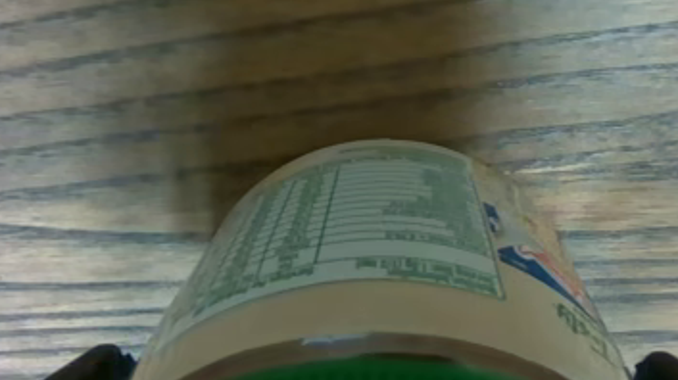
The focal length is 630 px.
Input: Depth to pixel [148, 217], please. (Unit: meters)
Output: around 0.119 metres
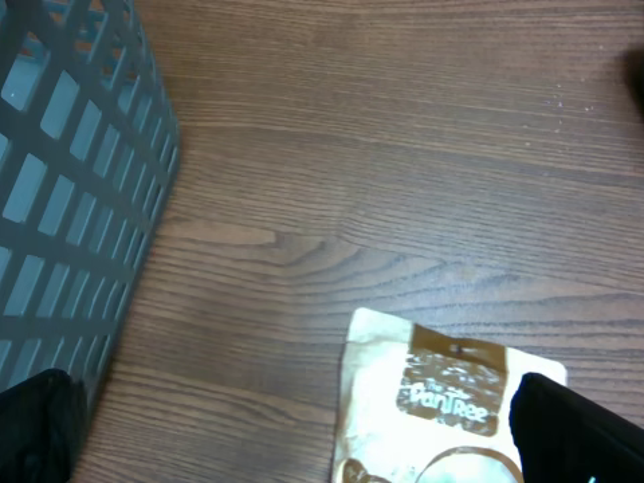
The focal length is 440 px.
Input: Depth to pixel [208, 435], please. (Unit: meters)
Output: around 0.314 metres
